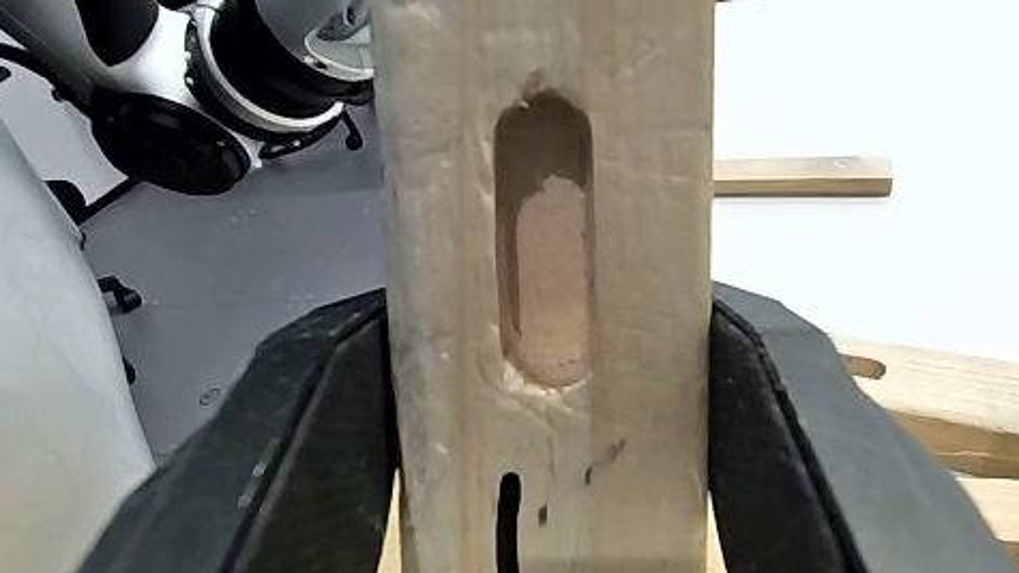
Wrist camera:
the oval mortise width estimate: 12 millimeters
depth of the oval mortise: 80 millimeters
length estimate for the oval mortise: 36 millimeters
